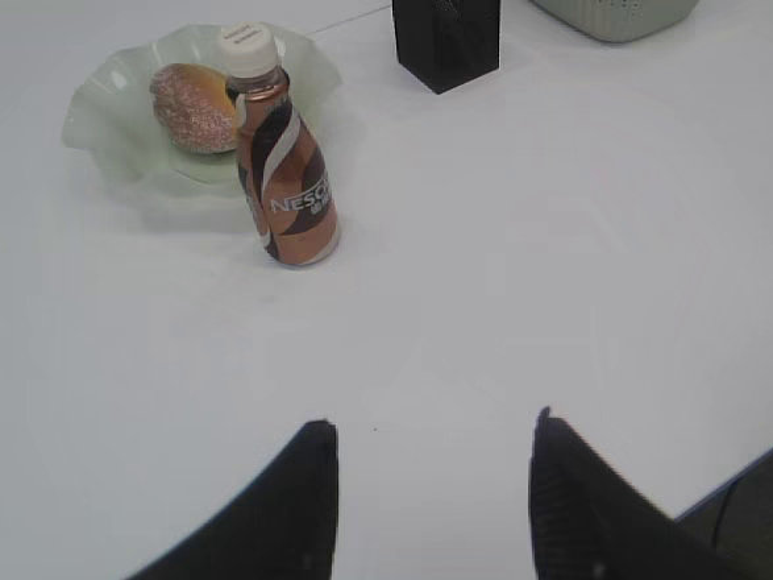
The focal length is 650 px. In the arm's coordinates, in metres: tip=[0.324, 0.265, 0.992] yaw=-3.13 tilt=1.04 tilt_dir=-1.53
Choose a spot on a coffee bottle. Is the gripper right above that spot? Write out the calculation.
Coffee bottle: pixel (286, 164)
Where the gripper would land: below the image
Gap right in the image ≈ -0.098 m
Gap up in the image ≈ 0.265 m
Image right, in the arm's axes = (cos(yaw), sin(yaw)) = (cos(-3.13), sin(-3.13)) = (-1.000, -0.012)
Image up, in the arm's axes = (-sin(yaw), cos(yaw)) = (0.012, -1.000)
Move = gap right × image right + gap up × image up = -0.098 × (-1.000, -0.012) + 0.265 × (0.012, -1.000) = (0.101, -0.264) m
Target = tip + move = (0.324, 0.265) + (0.101, -0.264) = (0.425, 0.001) m
Distance to move = √(0.101² + (-0.264)²) = 0.283 m
Lined up (within 0.02 m)? 0.283 ≥ 0.02, so no
